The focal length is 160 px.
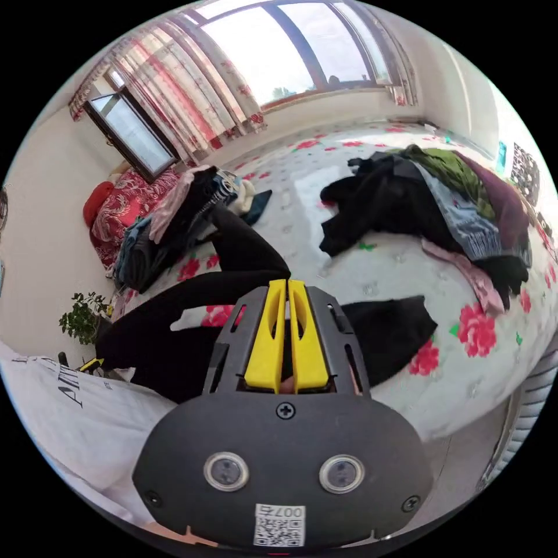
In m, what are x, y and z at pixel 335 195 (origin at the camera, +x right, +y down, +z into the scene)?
(0.301, -0.483, 0.786)

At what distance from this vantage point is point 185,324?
0.814 metres

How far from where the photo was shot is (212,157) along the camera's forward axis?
81.25 inches

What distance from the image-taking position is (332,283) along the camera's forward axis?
61.9 cm

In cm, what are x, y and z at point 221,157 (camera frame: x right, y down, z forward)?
(-96.2, -206.2, 210.7)

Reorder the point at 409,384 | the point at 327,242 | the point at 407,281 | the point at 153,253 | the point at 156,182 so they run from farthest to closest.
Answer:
1. the point at 156,182
2. the point at 153,253
3. the point at 327,242
4. the point at 407,281
5. the point at 409,384

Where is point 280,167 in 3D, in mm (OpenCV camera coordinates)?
(6, -1198, 1432)

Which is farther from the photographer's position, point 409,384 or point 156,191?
point 156,191

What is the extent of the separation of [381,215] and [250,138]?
2.560m

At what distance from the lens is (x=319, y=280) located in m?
0.650

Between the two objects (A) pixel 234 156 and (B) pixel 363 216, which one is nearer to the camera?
(B) pixel 363 216

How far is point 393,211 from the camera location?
566 mm

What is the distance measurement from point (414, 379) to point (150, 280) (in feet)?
6.201

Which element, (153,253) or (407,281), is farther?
(153,253)

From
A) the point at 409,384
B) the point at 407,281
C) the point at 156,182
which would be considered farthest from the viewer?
the point at 156,182

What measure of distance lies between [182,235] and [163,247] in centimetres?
28.1

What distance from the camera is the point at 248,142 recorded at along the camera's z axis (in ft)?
6.523

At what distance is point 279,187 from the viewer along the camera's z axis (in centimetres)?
117.8

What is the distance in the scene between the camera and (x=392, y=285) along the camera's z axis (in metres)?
0.522

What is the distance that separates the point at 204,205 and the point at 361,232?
88.2 centimetres

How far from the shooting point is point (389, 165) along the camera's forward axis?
52.7 centimetres

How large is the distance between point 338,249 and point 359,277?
0.498 ft

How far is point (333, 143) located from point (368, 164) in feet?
4.162
